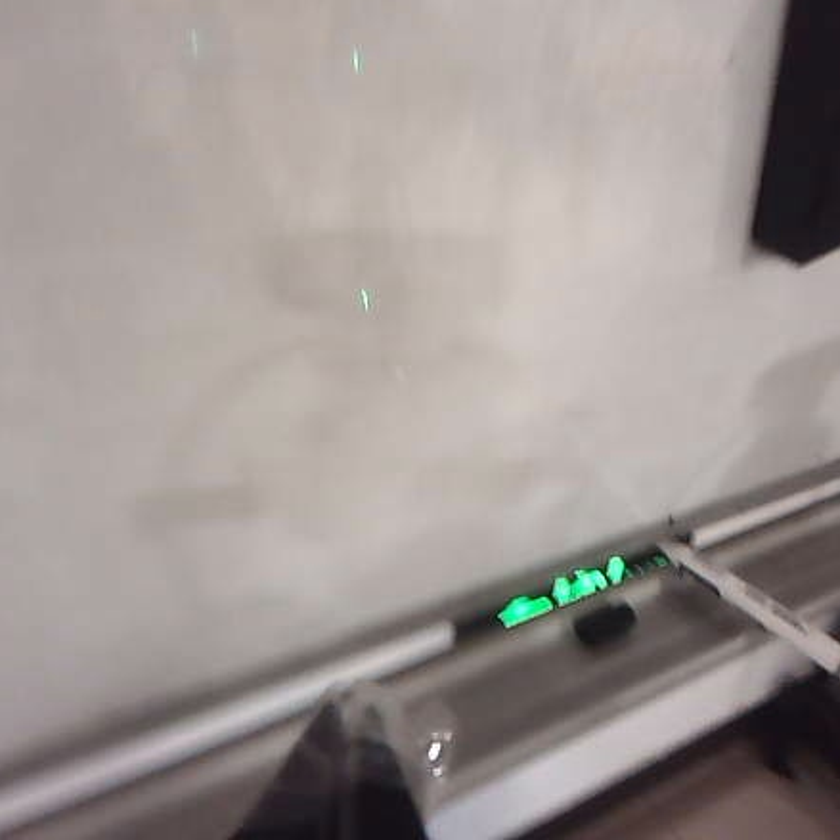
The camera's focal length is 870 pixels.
Query: What's the approach distance from the fingertips to the eraser near [839, 104]? [cm] Just the number.
Result: 29.7
Query: How far do the fingertips need to slide left or right to match up with the green glow near [565, 596]? [cm]
Result: right by 8.3
Query: Compute the distance along the gripper's forward axis from the finger tips to the green glow near [565, 596]. [cm] Just the number.
Result: 30.4
Query: Is the eraser near [839, 104] left or right of the gripper, and by how much? [cm]
Result: right by 17.1
